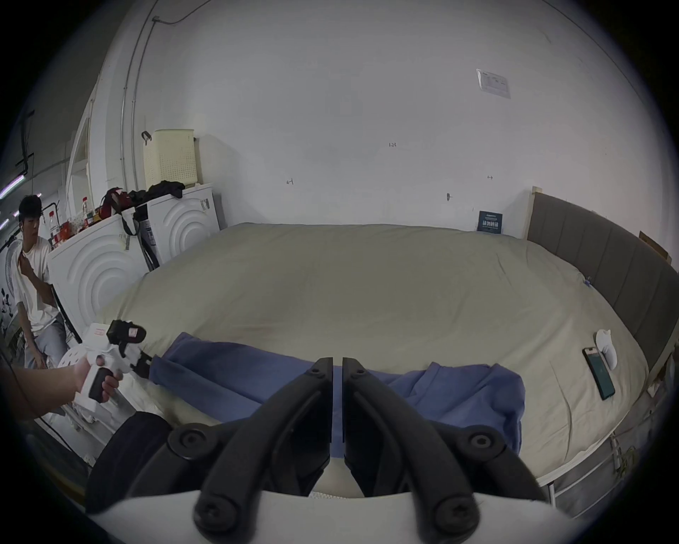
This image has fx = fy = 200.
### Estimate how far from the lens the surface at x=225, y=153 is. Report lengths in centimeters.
About 116.5 cm.

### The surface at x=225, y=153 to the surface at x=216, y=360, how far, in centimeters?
About 149.0 cm.

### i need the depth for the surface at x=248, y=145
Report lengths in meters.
About 1.112 m.

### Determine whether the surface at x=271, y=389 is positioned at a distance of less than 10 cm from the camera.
No.

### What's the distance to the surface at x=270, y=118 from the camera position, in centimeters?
About 100.0 cm.

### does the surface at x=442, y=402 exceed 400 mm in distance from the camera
No.

